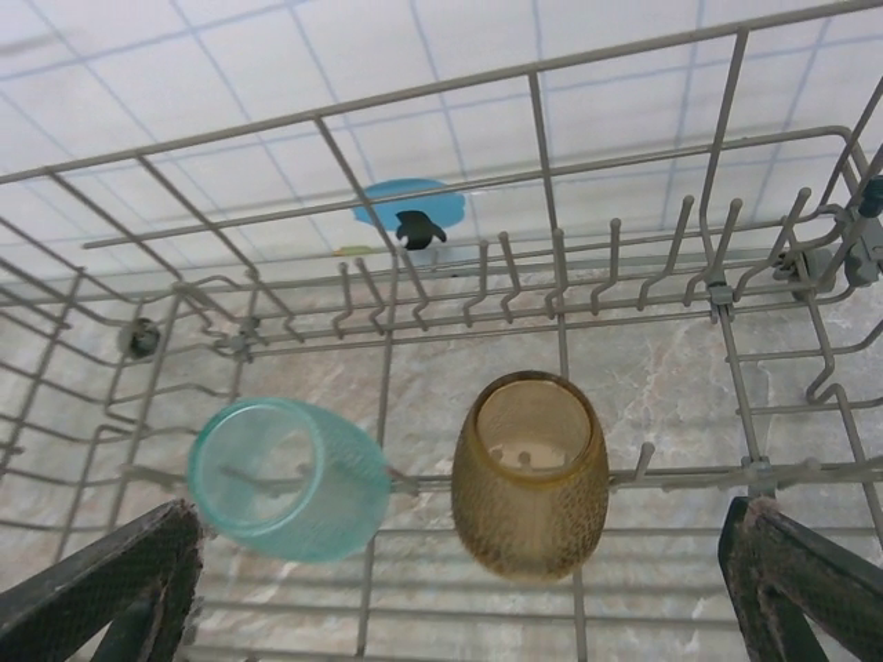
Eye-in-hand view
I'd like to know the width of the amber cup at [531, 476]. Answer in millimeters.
61 millimeters
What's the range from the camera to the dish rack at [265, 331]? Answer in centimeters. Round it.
41 centimeters
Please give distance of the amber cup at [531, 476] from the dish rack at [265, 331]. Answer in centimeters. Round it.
28 centimeters
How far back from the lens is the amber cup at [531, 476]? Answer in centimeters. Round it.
19 centimeters
